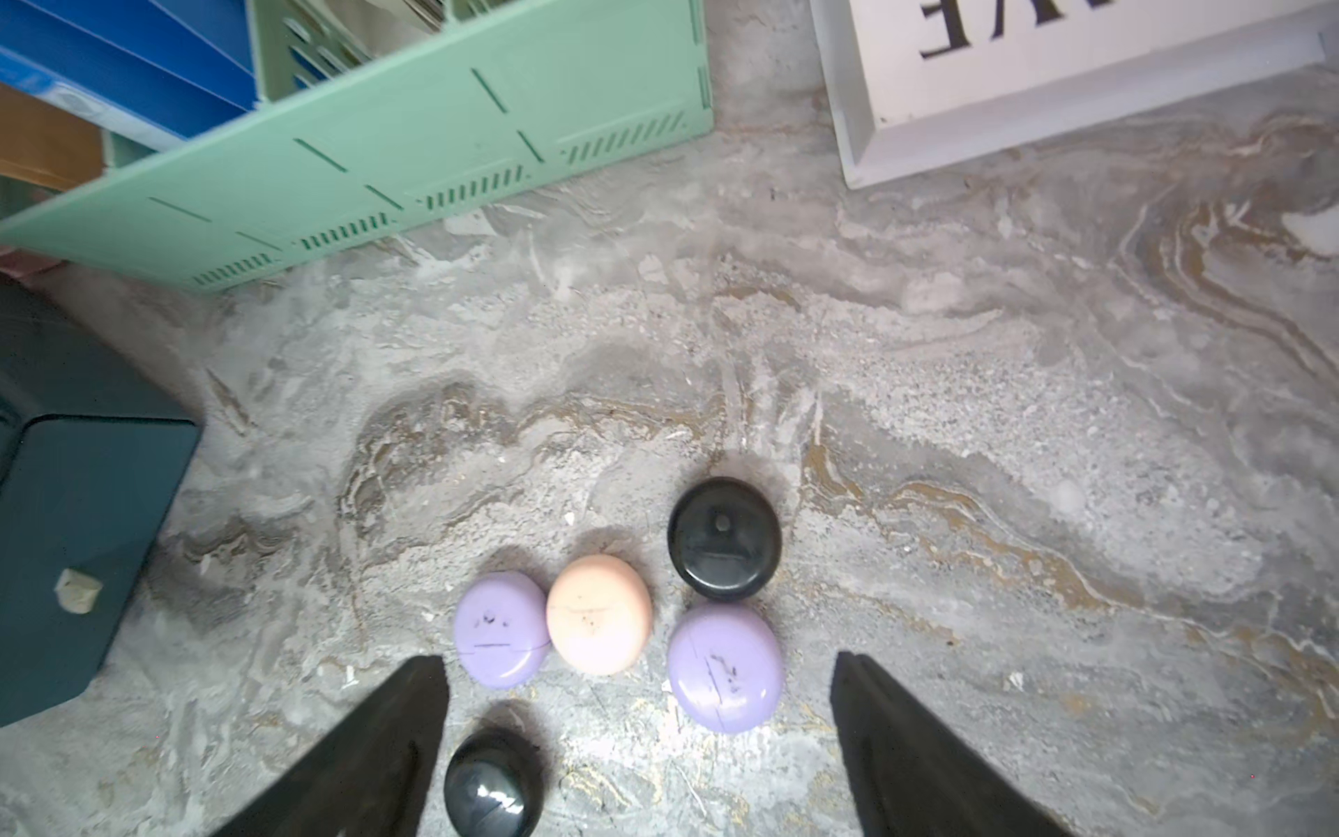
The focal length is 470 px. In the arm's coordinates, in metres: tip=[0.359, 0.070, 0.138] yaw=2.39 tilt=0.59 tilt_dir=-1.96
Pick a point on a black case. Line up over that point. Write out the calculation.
Black case: at (723, 538)
Where the gripper would land: (705, 561)
Gap right in the image ≈ 0.008 m
Gap up in the image ≈ 0.009 m
Image right, in the arm's axes = (cos(yaw), sin(yaw)) = (cos(2.39), sin(2.39)) = (-0.731, 0.683)
Image up, in the arm's axes = (-sin(yaw), cos(yaw)) = (-0.683, -0.731)
Move = gap right * image right + gap up * image up = 0.008 * (-0.731, 0.683) + 0.009 * (-0.683, -0.731) = (-0.012, -0.001) m
Target = tip + move = (0.359, 0.070) + (-0.012, -0.001) = (0.347, 0.069) m
Distance to move = sqrt((-0.012)^2 + (-0.001)^2) = 0.012 m
Already lined up (within 0.02 m)? 0.012 < 0.02, so yes
